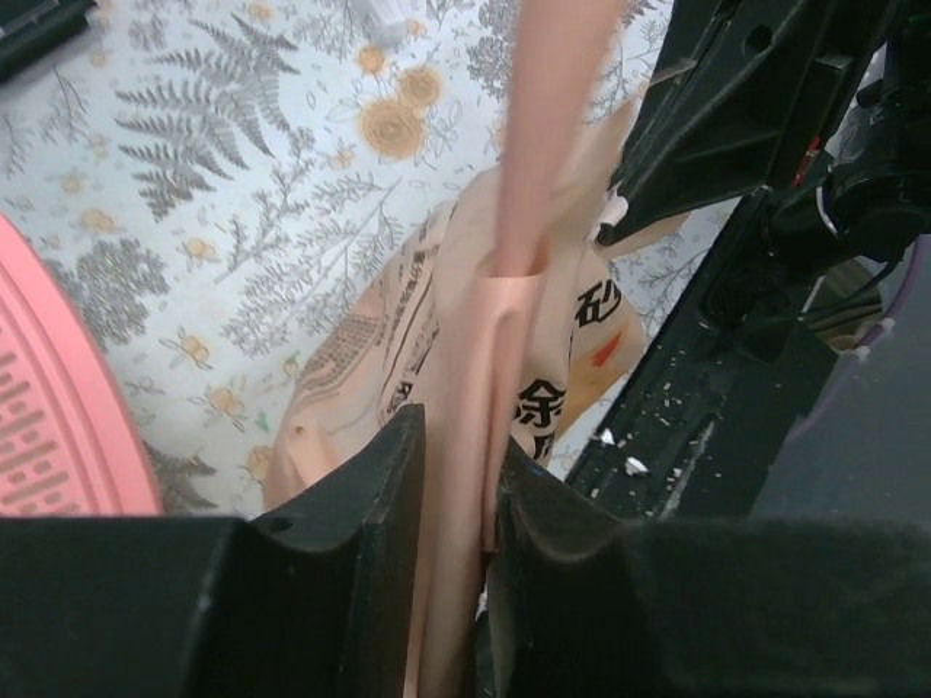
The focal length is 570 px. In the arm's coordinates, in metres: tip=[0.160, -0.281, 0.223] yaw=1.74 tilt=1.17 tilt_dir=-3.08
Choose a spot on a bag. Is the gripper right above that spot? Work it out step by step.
Bag: pixel (489, 330)
Spot straight below the gripper: (364, 475)
Offset right in the image: about -0.008 m (measured parallel to the ground, though from here the point appears right of the landing spot)
Offset up in the image: about 0.005 m
Image right, in the arm's axes = (cos(yaw), sin(yaw)) = (cos(1.74), sin(1.74)) = (-0.168, 0.986)
Image up, in the arm's axes = (-sin(yaw), cos(yaw)) = (-0.986, -0.168)
Move = offset right * image right + offset up * image up = -0.008 * (-0.168, 0.986) + 0.005 * (-0.986, -0.168) = (-0.004, -0.009) m
Target = tip + move = (0.160, -0.281) + (-0.004, -0.009) = (0.156, -0.290) m
Length of the move = sqrt((-0.004)^2 + (-0.009)^2) = 0.010 m
Lined up (within 0.02 m)? 0.010 < 0.02, so yes
